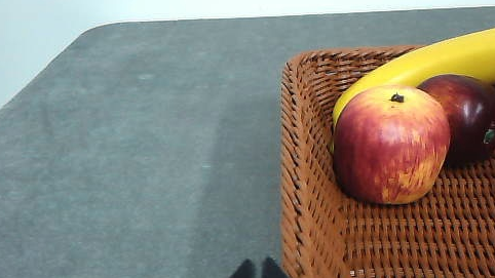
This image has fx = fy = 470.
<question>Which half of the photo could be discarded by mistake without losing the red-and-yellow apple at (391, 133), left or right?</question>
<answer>left</answer>
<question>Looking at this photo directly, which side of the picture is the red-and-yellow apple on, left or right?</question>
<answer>right</answer>
